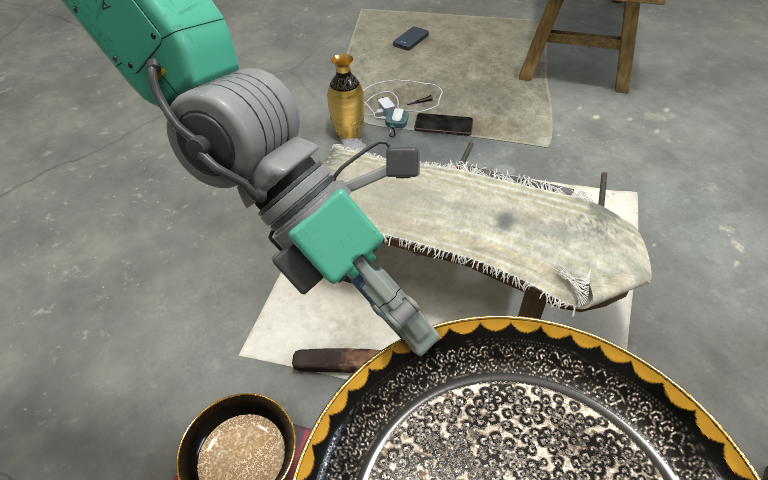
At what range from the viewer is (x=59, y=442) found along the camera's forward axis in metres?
0.910

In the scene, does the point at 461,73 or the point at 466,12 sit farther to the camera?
the point at 466,12

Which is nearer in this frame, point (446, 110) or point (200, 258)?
point (200, 258)

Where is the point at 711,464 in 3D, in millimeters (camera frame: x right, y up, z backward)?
(227, -156, -363)

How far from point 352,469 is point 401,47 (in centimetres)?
161.5

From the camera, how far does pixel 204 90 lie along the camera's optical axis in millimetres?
347

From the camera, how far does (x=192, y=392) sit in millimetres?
967

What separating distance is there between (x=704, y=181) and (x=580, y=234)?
0.607 m

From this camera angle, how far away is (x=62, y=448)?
0.903 metres

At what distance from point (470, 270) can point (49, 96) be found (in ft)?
4.684

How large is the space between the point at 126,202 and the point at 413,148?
113.6 centimetres

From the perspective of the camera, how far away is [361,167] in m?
1.068

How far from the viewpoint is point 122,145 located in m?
1.464

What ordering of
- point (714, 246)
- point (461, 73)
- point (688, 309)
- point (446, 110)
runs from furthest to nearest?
point (461, 73)
point (446, 110)
point (714, 246)
point (688, 309)

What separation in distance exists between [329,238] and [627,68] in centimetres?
146.6

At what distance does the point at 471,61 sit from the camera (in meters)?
1.712

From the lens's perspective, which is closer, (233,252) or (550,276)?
(550,276)

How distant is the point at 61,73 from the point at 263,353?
52.66 inches

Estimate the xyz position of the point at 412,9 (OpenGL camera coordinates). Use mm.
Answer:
(108, 870, -1977)

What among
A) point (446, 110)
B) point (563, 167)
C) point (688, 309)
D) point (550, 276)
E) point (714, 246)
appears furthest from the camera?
point (446, 110)

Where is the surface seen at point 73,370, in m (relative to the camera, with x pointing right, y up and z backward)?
(-0.595, -0.250, -1.002)

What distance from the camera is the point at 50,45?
1855mm

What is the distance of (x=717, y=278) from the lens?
111.2 cm
